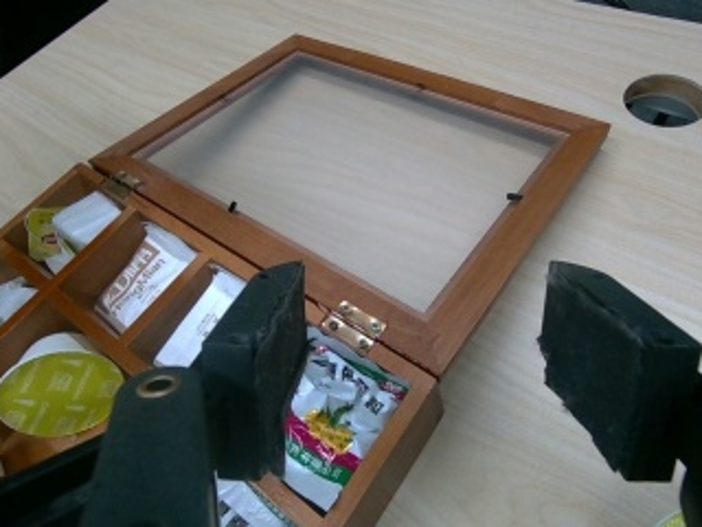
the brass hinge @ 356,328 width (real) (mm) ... 15
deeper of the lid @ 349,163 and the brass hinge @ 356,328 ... lid
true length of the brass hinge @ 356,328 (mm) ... 22
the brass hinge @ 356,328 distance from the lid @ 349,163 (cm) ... 15
